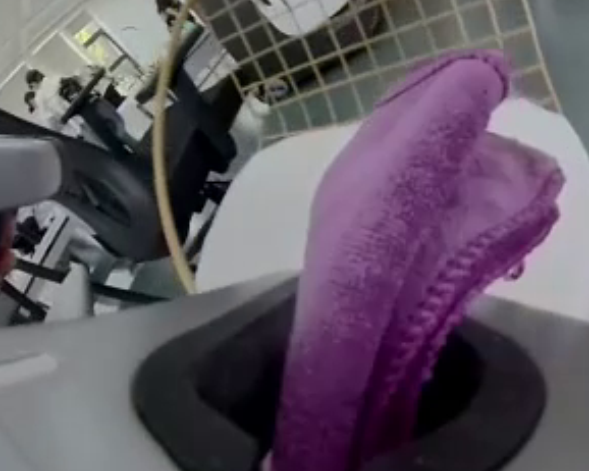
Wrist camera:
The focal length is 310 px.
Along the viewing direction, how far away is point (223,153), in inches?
29 in.

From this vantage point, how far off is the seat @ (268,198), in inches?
15 in.

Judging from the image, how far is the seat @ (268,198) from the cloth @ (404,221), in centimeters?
34 cm.

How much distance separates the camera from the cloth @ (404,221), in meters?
0.07 m.

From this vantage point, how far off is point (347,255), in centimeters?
7 cm.

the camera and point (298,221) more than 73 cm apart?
No.

